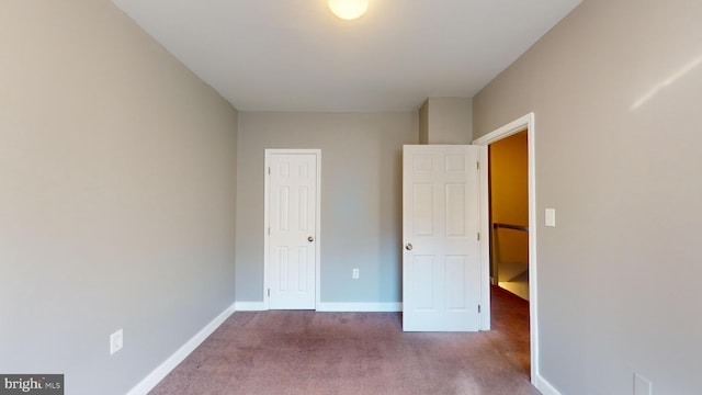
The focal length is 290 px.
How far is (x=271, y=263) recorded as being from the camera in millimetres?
3641

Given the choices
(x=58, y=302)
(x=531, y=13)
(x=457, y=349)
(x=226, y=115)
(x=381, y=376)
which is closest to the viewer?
(x=58, y=302)

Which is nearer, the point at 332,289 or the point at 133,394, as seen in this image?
the point at 133,394

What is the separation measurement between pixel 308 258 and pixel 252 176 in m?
1.25

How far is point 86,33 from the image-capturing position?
1.54 metres

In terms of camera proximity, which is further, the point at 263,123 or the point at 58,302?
the point at 263,123

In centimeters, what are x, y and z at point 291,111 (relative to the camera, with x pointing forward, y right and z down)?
(364, -75, -108)

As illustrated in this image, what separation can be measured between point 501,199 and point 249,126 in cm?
439

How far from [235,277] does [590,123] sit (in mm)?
3677

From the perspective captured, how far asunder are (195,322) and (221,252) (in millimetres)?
757

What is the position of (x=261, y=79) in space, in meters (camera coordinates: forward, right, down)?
(2.74, -0.84, -1.11)

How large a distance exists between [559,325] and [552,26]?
195cm

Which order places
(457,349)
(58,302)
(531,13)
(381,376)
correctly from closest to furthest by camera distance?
(58,302) < (531,13) < (381,376) < (457,349)

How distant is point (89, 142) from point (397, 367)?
2564 millimetres

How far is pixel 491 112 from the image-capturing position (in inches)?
108

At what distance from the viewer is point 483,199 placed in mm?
3000

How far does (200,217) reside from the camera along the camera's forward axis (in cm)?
276

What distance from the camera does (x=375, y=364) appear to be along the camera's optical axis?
93.4 inches

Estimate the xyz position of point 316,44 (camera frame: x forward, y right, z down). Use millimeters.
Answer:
(2139, -254, -1126)

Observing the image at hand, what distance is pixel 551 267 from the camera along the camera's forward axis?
1.96m

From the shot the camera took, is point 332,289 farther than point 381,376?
Yes

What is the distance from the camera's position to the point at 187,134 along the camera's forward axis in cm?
253

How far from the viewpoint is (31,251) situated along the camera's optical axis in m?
1.27
